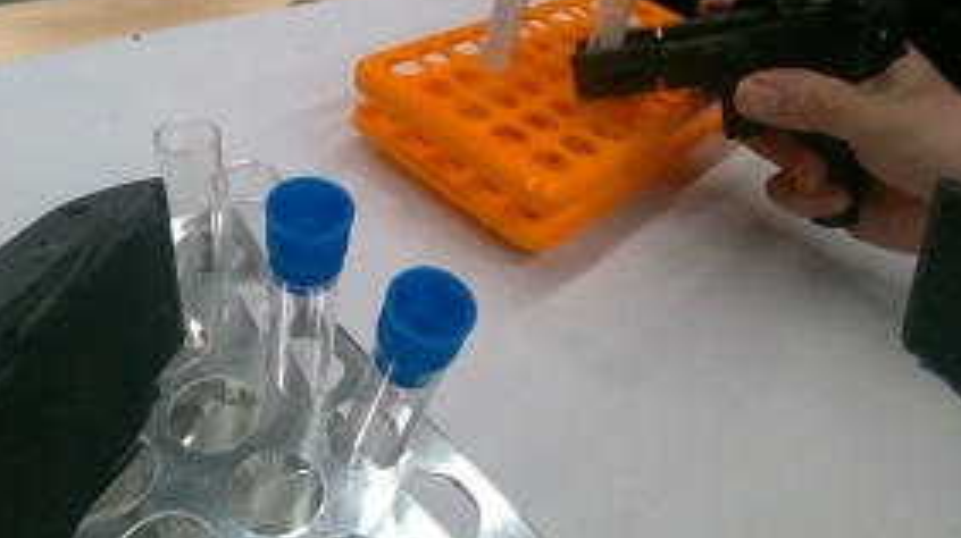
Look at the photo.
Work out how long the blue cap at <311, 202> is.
20 mm

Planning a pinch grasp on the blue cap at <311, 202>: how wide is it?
14 mm

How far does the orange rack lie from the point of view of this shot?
321 mm

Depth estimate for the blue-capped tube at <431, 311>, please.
133 mm

